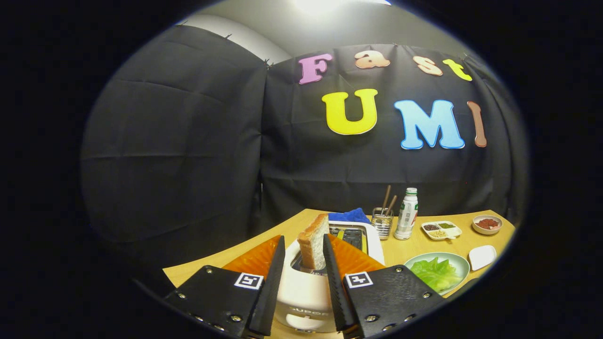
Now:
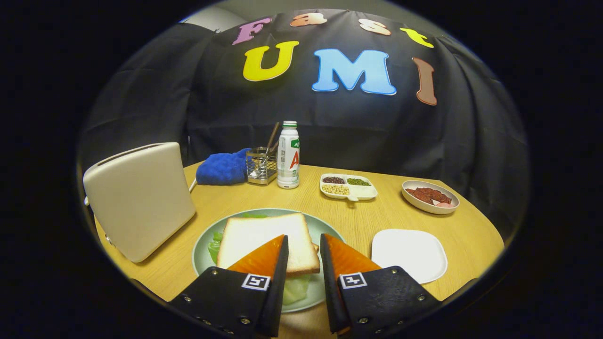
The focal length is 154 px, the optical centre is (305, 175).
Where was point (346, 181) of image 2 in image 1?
[439, 226]
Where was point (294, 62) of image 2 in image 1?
[378, 115]
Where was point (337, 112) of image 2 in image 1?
[424, 167]
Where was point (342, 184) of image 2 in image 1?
[439, 229]
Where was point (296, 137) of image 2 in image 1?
[416, 202]
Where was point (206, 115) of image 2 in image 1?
[288, 165]
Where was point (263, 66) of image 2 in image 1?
[348, 117]
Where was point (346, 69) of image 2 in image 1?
[426, 124]
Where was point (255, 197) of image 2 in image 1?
[391, 253]
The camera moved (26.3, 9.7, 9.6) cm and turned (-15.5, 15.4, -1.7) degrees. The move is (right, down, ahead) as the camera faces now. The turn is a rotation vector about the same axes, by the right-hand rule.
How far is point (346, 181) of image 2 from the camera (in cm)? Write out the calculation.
Match in image 1: (439, 226)
Lens distortion: too large to triangulate
Depth by eye ~ 47.3 cm
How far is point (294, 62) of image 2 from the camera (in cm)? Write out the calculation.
Match in image 1: (378, 115)
Lens distortion: too large to triangulate
Depth by eye ~ 53.2 cm
